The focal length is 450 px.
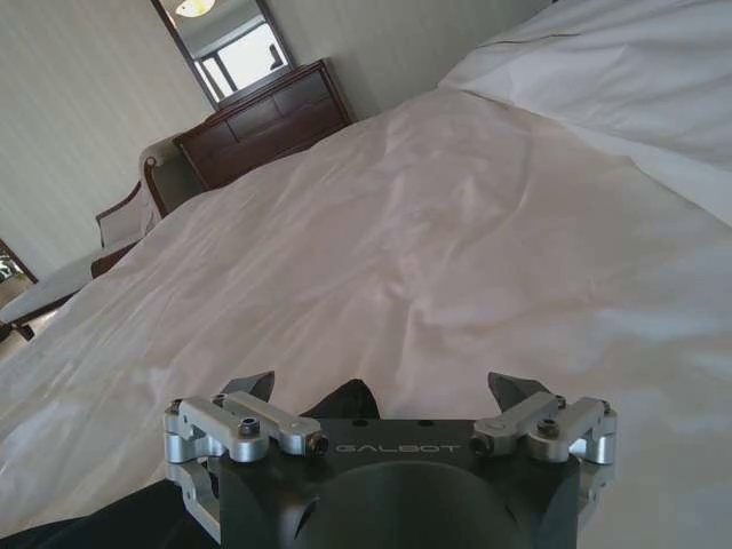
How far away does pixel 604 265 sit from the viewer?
13.15 inches

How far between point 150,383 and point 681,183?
557 millimetres

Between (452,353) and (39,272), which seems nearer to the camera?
(452,353)

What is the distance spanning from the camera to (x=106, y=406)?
0.507 metres

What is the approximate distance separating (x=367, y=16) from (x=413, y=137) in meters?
2.702

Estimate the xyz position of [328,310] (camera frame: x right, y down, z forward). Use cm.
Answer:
(-3.5, 3.5, 48.8)

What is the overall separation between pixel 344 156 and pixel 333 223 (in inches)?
18.05

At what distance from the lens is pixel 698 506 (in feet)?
0.621

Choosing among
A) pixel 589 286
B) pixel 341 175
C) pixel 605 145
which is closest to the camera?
pixel 589 286

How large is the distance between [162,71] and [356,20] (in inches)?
57.29

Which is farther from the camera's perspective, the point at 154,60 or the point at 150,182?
the point at 154,60

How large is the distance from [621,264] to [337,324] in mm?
257

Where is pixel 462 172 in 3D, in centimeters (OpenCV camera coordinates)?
(14.7, -15.3, 64.5)

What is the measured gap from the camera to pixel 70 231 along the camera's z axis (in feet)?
12.525

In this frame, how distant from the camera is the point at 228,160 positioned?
3099 millimetres

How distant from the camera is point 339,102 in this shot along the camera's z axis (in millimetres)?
2919

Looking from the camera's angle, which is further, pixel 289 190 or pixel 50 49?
pixel 50 49

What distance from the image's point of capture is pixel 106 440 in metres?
0.457

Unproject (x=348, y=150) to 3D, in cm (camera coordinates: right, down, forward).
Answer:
(-3.2, -32.8, 114.8)

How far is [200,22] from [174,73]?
41.4 cm

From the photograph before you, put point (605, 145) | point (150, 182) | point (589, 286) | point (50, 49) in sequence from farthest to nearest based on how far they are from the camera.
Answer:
point (50, 49)
point (150, 182)
point (605, 145)
point (589, 286)

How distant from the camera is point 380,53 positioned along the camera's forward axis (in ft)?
10.501

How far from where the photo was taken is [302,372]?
0.415 metres
